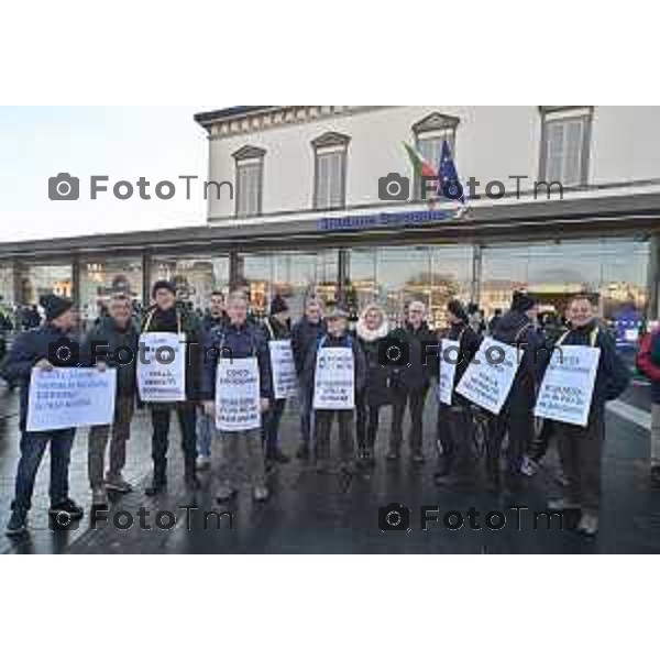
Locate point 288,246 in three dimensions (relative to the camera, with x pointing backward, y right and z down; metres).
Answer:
(-15.82, -1.21, -2.43)

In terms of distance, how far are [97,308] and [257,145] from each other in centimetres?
1029

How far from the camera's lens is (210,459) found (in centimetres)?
621

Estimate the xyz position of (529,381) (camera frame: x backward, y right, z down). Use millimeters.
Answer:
(-5031, 1861, 477)

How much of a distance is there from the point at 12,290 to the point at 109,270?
575 centimetres

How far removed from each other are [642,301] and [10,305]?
22027mm

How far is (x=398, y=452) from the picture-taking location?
21.5 ft

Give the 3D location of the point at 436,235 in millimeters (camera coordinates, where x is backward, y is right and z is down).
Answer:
(-14023, 2758, -2444)

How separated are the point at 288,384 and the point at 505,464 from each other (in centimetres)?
257

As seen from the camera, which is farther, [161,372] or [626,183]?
[626,183]

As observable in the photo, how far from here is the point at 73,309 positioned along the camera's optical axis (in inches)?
171

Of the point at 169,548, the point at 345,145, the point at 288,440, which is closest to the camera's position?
the point at 169,548

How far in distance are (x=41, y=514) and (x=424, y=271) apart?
13310 mm

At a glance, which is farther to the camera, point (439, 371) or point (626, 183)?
point (626, 183)

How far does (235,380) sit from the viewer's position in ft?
16.1

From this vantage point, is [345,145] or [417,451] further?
[345,145]

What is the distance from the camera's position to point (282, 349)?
606 cm

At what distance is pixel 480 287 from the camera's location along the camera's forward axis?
15656mm

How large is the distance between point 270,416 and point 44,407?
241 cm

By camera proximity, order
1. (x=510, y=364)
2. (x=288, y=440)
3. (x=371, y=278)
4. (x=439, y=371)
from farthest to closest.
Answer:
1. (x=371, y=278)
2. (x=288, y=440)
3. (x=439, y=371)
4. (x=510, y=364)

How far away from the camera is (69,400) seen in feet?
14.2

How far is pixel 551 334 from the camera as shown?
23.3 ft

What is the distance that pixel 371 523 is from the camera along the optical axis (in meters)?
4.52
